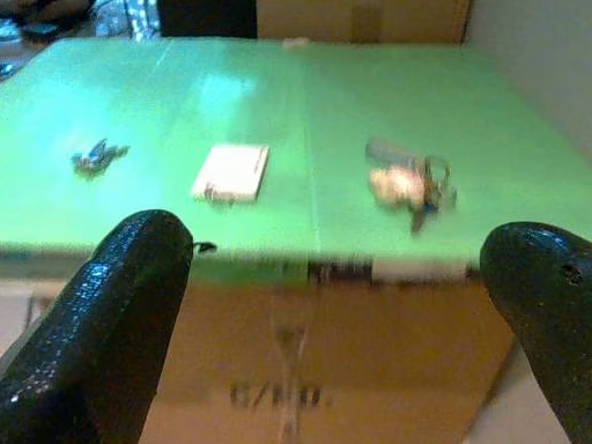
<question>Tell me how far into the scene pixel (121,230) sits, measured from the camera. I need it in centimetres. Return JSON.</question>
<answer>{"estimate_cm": 8.8}</answer>
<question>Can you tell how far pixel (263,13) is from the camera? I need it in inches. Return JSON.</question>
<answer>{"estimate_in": 26.9}</answer>
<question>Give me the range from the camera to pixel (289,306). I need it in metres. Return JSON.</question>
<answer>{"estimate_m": 0.462}</answer>
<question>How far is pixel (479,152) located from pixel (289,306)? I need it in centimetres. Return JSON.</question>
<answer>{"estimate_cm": 23.5}</answer>
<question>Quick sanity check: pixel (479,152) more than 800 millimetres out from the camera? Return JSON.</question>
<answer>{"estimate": false}</answer>
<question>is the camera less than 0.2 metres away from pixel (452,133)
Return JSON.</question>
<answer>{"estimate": false}</answer>
